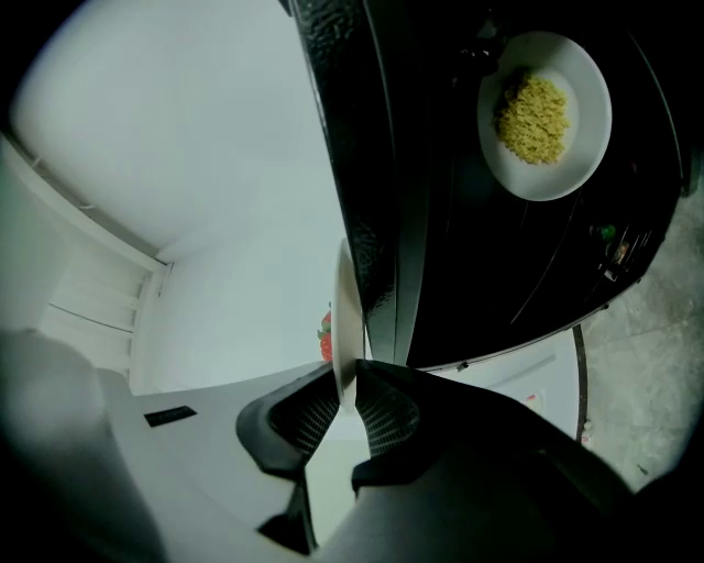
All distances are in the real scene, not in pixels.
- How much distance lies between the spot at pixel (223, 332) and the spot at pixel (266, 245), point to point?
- 49.2cm
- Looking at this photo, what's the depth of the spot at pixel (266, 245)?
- 79.1cm
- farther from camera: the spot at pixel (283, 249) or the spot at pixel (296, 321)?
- the spot at pixel (283, 249)
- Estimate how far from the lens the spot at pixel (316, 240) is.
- 73.7cm
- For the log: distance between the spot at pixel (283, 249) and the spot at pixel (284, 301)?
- 26.1cm
